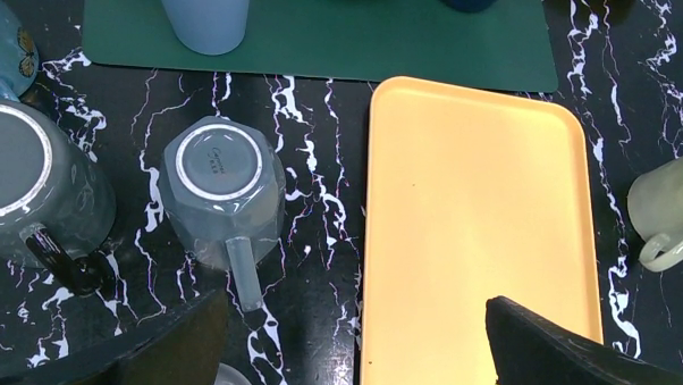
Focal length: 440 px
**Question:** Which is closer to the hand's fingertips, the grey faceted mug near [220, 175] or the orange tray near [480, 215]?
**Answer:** The grey faceted mug

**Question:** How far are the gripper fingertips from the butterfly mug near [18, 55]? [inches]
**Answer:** 13.5 in

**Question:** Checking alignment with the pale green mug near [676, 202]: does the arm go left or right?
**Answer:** Right

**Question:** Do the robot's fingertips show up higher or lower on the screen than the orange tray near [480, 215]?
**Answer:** Lower

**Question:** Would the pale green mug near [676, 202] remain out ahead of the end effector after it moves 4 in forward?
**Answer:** Yep

